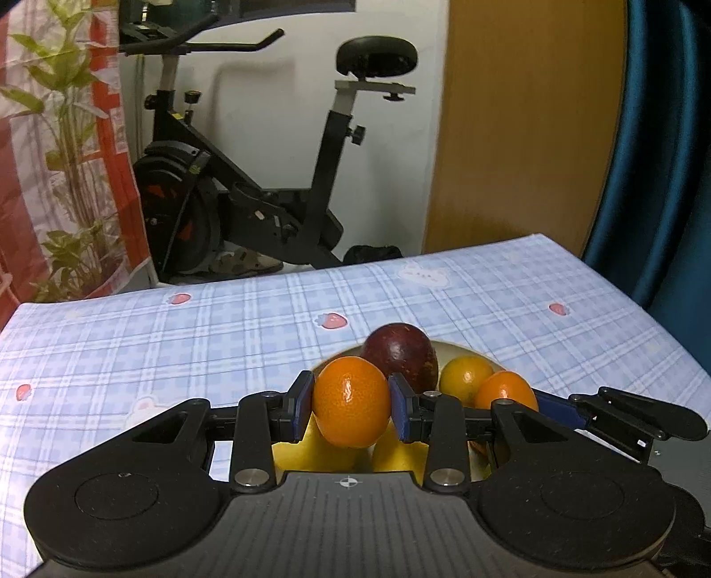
From the camera, how far is the spot at [409, 118]?
Answer:
About 37.8 inches.
How far into the scene is the spot at [503, 274], counting from the camera?
Answer:
About 15.3 inches.
In this picture, how far from the camera is the spot at [177, 105]?
Answer:
About 30.8 inches.
how far away is the spot at [503, 274] from the spot at [101, 365]
Answer:
About 18.3 inches.
